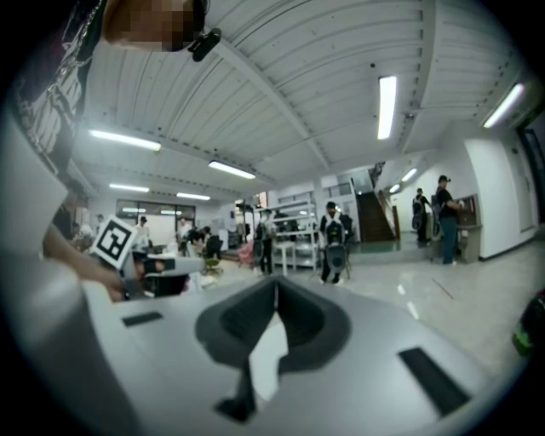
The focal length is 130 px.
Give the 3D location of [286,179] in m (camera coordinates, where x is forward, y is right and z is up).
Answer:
(4.320, 0.331, 1.208)

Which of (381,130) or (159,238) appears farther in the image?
(159,238)

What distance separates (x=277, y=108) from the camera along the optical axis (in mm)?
1605

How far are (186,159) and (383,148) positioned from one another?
194.66 inches

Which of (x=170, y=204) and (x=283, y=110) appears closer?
(x=283, y=110)

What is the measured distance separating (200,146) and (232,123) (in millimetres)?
954

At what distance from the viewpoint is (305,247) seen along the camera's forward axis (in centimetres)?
328.7

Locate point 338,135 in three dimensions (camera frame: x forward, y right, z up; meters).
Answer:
(2.244, 1.270, 1.618)

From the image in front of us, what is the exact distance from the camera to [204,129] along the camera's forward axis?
178.8cm

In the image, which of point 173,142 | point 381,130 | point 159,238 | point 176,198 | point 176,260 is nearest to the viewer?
point 176,260

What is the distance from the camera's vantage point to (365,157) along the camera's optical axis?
286.2 centimetres

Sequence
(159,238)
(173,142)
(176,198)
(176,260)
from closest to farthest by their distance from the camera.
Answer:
(176,260) < (173,142) < (159,238) < (176,198)

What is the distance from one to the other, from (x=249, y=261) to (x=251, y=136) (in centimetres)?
334.4

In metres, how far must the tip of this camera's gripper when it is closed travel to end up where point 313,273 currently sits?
3.132

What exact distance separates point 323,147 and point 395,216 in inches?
141.72

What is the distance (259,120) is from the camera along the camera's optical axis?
1.821m

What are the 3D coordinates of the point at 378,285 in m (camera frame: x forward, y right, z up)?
(1.662, 1.731, -1.227)

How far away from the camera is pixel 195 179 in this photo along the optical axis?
3.656 m

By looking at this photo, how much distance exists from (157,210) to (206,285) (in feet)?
17.950

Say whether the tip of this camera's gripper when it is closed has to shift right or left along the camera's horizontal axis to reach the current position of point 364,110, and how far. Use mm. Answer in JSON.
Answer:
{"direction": "right", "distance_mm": 1463}

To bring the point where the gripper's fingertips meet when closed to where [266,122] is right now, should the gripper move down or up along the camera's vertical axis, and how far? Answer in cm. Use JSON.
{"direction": "up", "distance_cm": 160.0}

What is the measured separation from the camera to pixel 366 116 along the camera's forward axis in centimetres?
162.7

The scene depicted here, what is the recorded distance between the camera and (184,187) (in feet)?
12.254

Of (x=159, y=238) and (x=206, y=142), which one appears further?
(x=159, y=238)

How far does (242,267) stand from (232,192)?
3.193 meters

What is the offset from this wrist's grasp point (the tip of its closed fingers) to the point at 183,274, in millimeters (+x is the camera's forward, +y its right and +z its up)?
(73, -155, -52)

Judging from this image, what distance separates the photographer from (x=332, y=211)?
2.189m
